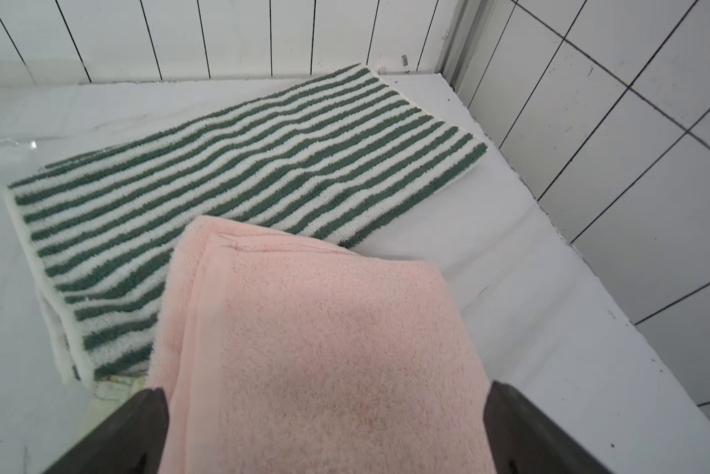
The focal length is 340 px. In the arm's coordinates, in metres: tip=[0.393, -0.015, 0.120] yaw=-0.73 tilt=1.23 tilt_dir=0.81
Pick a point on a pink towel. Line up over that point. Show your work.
Pink towel: at (318, 374)
Where the gripper would land: (313, 461)
Error right in the picture ≈ 0.001 m
Error up in the picture ≈ 0.035 m
Picture right, in the arm's axes = (cos(yaw), sin(yaw)) = (cos(-0.73), sin(-0.73)) = (0.745, -0.667)
Picture up, in the arm's axes = (-sin(yaw), cos(yaw)) = (0.667, 0.745)
Move = error right × picture right + error up × picture up = 0.001 × (0.745, -0.667) + 0.035 × (0.667, 0.745) = (0.024, 0.025) m
New position = tip + move = (0.393, -0.015) + (0.024, 0.025) = (0.417, 0.010) m
Distance to move = √(0.024² + 0.025²) = 0.035 m
Lined up already (within 0.02 m)? 0.035 ≥ 0.02, so no
